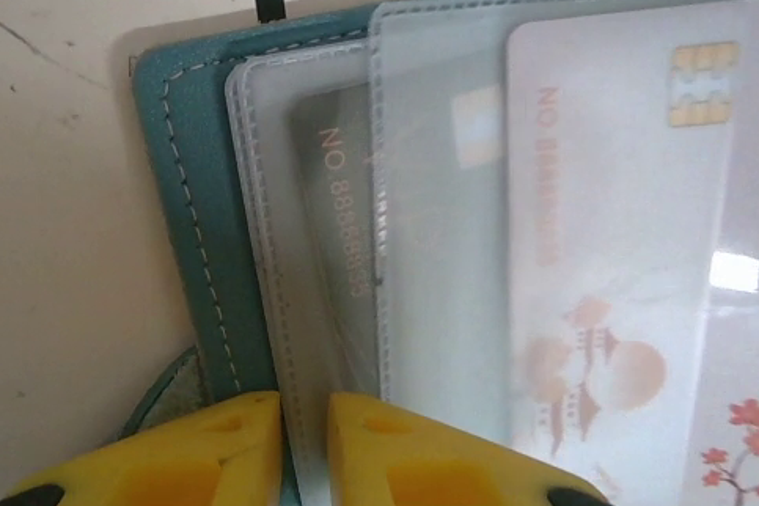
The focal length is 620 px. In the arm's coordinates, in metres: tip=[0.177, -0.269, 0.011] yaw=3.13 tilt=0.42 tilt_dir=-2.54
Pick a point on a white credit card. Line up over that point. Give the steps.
White credit card: pixel (621, 99)
Going straight down, the gripper lands at: (304, 420)
Error right in the image ≈ 0.043 m
Error up in the image ≈ 0.048 m
Image right, in the arm's axes = (cos(yaw), sin(yaw)) = (cos(3.13), sin(3.13)) = (-1.000, 0.012)
Image up, in the arm's axes = (-sin(yaw), cos(yaw)) = (-0.012, -1.000)
Move = error right × image right + error up × image up = 0.043 × (-1.000, 0.012) + 0.048 × (-0.012, -1.000) = (-0.044, -0.047) m
New position = tip + move = (0.177, -0.269) + (-0.044, -0.047) = (0.133, -0.316) m
Distance to move = √((-0.044)² + (-0.047)²) = 0.064 m
Lined up before moving (within 0.02 m)? 0.064 ≥ 0.02, so no
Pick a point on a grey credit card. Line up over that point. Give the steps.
Grey credit card: pixel (332, 134)
Going straight down, the gripper lands at: (304, 420)
Error right in the image ≈ 0.002 m
Error up in the image ≈ 0.043 m
Image right, in the arm's axes = (cos(yaw), sin(yaw)) = (cos(3.13), sin(3.13)) = (-1.000, 0.012)
Image up, in the arm's axes = (-sin(yaw), cos(yaw)) = (-0.012, -1.000)
Move = error right × image right + error up × image up = 0.002 × (-1.000, 0.012) + 0.043 × (-0.012, -1.000) = (-0.003, -0.043) m
New position = tip + move = (0.177, -0.269) + (-0.003, -0.043) = (0.174, -0.312) m
Distance to move = √((-0.003)² + (-0.043)²) = 0.043 m
Lined up before moving (within 0.02 m)? 0.043 ≥ 0.02, so no
